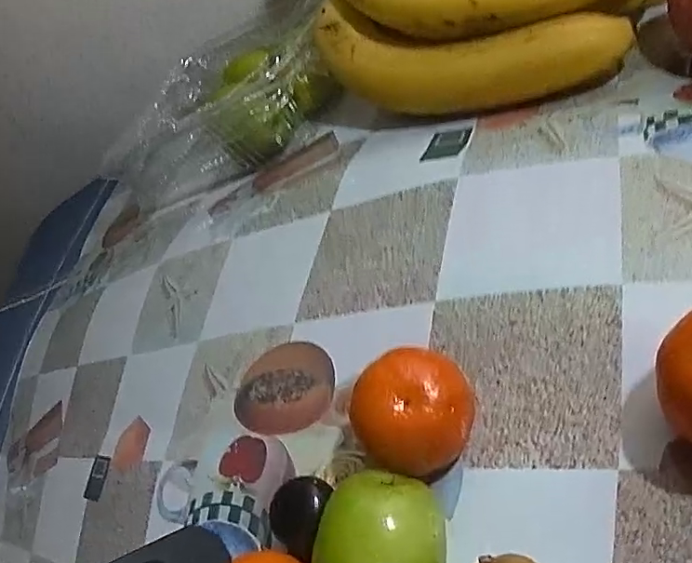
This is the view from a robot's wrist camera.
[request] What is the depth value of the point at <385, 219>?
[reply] Around 25.1cm.
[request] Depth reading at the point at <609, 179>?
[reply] It's 19.7cm away.
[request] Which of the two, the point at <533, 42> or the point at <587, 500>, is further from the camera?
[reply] The more distant is the point at <533, 42>.
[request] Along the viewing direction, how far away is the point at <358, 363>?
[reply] The depth is 21.2cm.
